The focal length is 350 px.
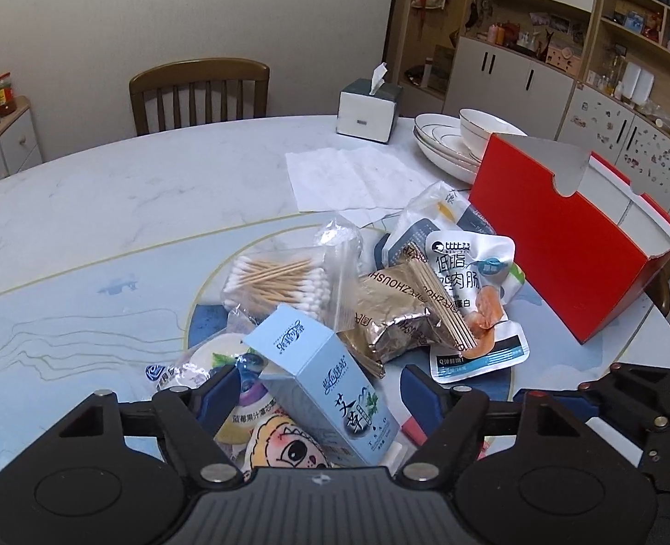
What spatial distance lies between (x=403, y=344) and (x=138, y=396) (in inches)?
6.80

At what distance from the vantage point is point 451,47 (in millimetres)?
2180

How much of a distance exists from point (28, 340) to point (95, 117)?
1.005 m

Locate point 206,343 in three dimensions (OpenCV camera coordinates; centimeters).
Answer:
(-6.6, 3.6, 16.6)

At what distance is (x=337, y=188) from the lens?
14.99 inches

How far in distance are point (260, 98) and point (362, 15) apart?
1.705 feet

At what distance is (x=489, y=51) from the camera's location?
1835 millimetres

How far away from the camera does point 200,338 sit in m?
0.221

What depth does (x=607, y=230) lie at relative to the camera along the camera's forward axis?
0.220 meters

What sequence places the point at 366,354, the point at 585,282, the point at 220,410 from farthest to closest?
the point at 585,282 > the point at 366,354 > the point at 220,410

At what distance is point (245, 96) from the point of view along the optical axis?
3.279 feet

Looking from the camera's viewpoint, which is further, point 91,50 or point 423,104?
point 423,104

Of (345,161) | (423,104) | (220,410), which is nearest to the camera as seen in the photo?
(220,410)

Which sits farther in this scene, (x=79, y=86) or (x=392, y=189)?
(x=79, y=86)

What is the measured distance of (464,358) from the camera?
225mm

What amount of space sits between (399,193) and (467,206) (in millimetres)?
140

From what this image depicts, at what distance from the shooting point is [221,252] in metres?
0.286

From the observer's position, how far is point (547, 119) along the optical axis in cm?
164.8

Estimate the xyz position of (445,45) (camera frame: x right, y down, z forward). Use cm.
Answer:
(89.4, -181.6, 222.4)

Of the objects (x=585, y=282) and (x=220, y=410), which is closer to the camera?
(x=220, y=410)

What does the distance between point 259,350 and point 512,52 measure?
2.442 m

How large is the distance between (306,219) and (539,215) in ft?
0.751

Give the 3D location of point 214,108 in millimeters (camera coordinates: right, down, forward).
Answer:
(-398, -555, 1017)
